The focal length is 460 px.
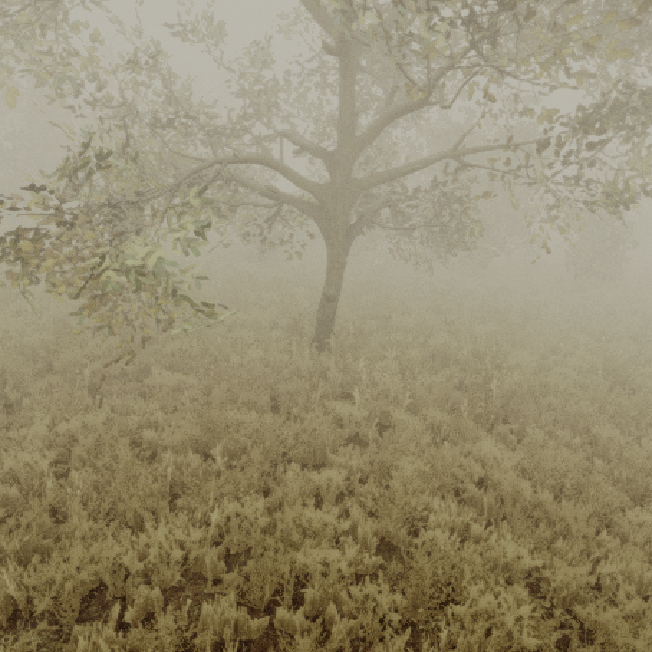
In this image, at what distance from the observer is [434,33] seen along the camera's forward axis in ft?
16.4

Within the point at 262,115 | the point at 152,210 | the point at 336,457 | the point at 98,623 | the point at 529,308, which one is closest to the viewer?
the point at 98,623

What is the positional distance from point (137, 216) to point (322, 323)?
4.00 meters

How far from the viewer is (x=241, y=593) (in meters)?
4.36

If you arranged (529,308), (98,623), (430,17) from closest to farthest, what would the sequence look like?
(98,623)
(430,17)
(529,308)

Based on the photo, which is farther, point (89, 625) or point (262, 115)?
point (262, 115)

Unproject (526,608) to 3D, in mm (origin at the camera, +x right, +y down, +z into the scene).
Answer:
(1601, 2237, 3604)

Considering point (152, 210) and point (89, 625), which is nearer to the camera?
point (89, 625)

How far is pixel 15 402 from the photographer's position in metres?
6.98

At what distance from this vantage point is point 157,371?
791cm

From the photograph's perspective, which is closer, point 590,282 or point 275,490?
point 275,490

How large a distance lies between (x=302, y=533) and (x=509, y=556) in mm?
2107

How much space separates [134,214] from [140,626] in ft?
15.9

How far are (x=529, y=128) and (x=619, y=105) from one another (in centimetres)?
1326

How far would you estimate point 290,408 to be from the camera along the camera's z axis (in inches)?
292

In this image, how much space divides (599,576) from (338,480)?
9.30 feet

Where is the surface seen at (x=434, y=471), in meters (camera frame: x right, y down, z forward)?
(1.36, 1.79, 5.64)

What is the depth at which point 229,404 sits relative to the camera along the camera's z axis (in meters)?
6.80

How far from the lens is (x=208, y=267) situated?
14113mm

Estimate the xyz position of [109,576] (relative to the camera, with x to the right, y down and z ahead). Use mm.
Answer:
(-1858, 2169, 4172)

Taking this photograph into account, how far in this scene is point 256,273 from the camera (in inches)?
609

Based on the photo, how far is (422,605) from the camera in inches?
160

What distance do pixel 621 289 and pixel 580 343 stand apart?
9053mm
